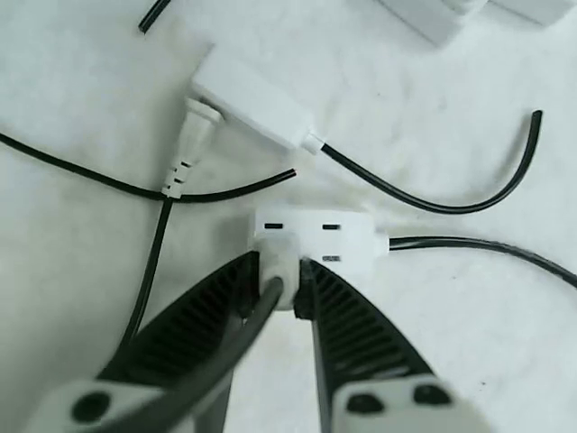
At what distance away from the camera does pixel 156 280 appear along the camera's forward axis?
16.5 cm

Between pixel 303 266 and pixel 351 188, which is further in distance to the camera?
pixel 351 188

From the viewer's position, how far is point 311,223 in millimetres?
147

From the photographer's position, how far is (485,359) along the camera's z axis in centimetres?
16.7

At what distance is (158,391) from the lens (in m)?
0.07

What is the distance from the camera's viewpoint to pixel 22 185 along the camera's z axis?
0.17 metres

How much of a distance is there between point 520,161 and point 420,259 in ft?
0.20

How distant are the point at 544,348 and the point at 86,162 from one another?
0.21 metres

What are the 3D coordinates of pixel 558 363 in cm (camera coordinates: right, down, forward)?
(10.8, 6.1, 16.8)

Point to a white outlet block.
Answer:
(335, 236)

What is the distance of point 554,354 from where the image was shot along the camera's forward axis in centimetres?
16.9

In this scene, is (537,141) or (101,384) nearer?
(101,384)

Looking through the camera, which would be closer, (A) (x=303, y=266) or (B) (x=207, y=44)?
(A) (x=303, y=266)

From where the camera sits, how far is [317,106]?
17.9 centimetres

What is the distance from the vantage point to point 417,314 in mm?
168

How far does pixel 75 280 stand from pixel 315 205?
102 mm

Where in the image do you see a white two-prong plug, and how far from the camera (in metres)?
(278, 257), 0.124 metres

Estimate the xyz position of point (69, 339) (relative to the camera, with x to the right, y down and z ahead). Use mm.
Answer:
(-89, 48, 160)

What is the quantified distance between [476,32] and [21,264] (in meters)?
0.22
